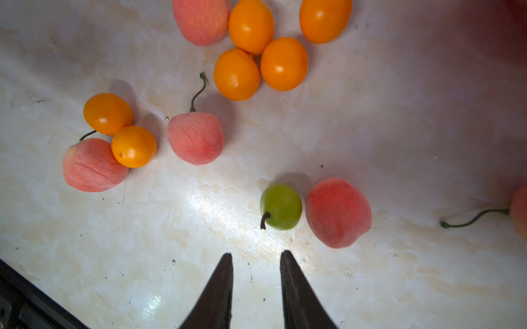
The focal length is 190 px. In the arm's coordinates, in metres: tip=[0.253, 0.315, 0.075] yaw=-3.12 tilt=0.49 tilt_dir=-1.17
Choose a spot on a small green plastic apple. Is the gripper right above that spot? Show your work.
Small green plastic apple: pixel (280, 206)
Spot straight below the gripper: (269, 218)
Error right in the image ≈ 0.011 m
Error up in the image ≈ 0.018 m
Image right, in the arm's axes = (cos(yaw), sin(yaw)) = (cos(-3.12), sin(-3.12)) = (-1.000, -0.022)
Image up, in the arm's axes = (-sin(yaw), cos(yaw)) = (0.022, -1.000)
Move = error right × image right + error up × image up = 0.011 × (-1.000, -0.022) + 0.018 × (0.022, -1.000) = (-0.011, -0.018) m
Goal = tip + move = (0.253, 0.315) + (-0.011, -0.018) = (0.242, 0.297) m
Distance to move = √((-0.011)² + (-0.018)²) = 0.021 m
Lined up (within 0.02 m)? 0.021 ≥ 0.02, so no
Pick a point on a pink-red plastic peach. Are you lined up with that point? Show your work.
Pink-red plastic peach: pixel (338, 212)
Spot straight below the gripper: (269, 218)
Error right in the image ≈ 0.045 m
Error up in the image ≈ 0.018 m
Image right, in the arm's axes = (cos(yaw), sin(yaw)) = (cos(-3.12), sin(-3.12)) = (-1.000, -0.022)
Image up, in the arm's axes = (-sin(yaw), cos(yaw)) = (0.022, -1.000)
Move = error right × image right + error up × image up = 0.045 × (-1.000, -0.022) + 0.018 × (0.022, -1.000) = (-0.045, -0.019) m
Goal = tip + move = (0.253, 0.315) + (-0.045, -0.019) = (0.208, 0.296) m
Distance to move = √((-0.045)² + (-0.019)²) = 0.049 m
Lined up (within 0.02 m)? 0.049 ≥ 0.02, so no
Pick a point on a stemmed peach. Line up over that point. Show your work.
Stemmed peach: pixel (195, 138)
Spot straight below the gripper: (269, 218)
Error right in the image ≈ -0.043 m
Error up in the image ≈ 0.061 m
Image right, in the arm's axes = (cos(yaw), sin(yaw)) = (cos(-3.12), sin(-3.12)) = (-1.000, -0.022)
Image up, in the arm's axes = (-sin(yaw), cos(yaw)) = (0.022, -1.000)
Move = error right × image right + error up × image up = -0.043 × (-1.000, -0.022) + 0.061 × (0.022, -1.000) = (0.044, -0.060) m
Goal = tip + move = (0.253, 0.315) + (0.044, -0.060) = (0.297, 0.255) m
Distance to move = √(0.044² + (-0.060)²) = 0.074 m
Lined up before the move (within 0.02 m)? 0.074 ≥ 0.02, so no
